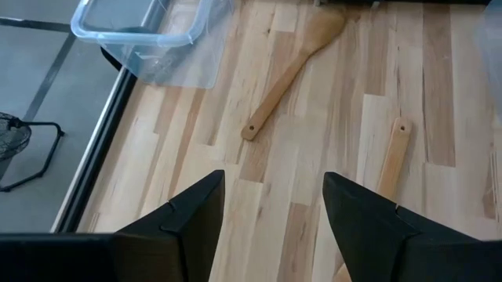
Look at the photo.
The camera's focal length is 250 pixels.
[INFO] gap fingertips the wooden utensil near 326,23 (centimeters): 44.2
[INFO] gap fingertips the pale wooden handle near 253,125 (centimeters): 30.6
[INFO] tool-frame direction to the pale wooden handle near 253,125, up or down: down
